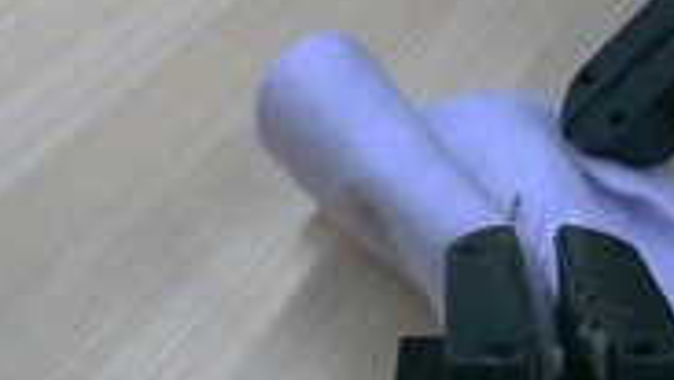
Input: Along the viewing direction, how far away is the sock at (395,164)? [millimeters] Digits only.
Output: 113
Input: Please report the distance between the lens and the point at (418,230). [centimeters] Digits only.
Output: 11
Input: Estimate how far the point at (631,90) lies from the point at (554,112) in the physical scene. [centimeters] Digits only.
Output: 2
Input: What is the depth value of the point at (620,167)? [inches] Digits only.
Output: 6
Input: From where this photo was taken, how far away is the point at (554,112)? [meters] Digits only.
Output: 0.17
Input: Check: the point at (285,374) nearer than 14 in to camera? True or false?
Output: True
